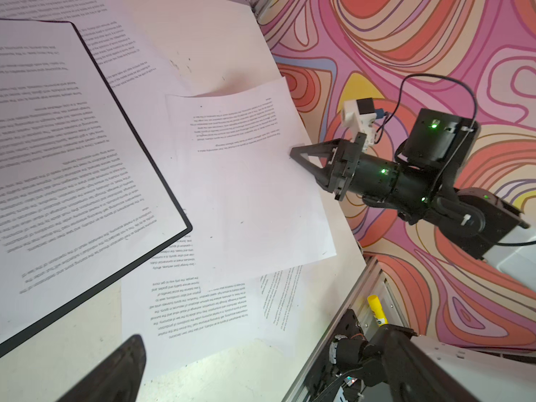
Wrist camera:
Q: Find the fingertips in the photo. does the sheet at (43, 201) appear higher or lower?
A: higher
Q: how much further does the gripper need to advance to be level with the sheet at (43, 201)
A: 178 mm
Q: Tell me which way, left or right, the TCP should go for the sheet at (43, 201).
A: left
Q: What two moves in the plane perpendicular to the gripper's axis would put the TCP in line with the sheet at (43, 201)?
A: left by 234 mm and down by 20 mm
